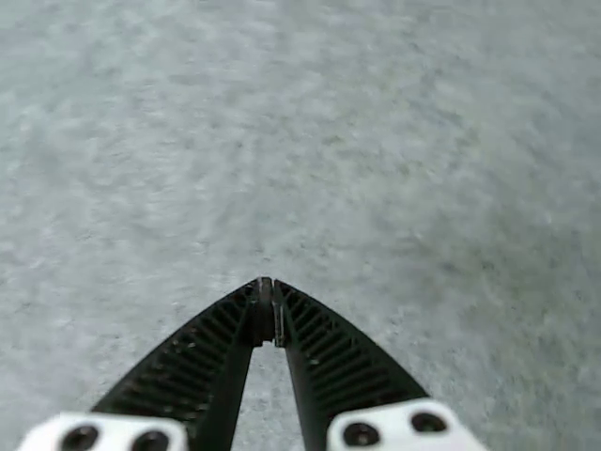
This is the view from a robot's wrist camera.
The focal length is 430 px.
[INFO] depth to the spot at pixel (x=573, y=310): 9.1 in
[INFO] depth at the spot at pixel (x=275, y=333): 4.7 in
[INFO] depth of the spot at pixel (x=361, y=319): 9.6 in
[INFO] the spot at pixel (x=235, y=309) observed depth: 4.6 in
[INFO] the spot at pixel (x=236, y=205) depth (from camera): 10.4 in
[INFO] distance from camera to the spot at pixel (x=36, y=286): 10.6 in
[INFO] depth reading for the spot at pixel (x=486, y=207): 9.6 in
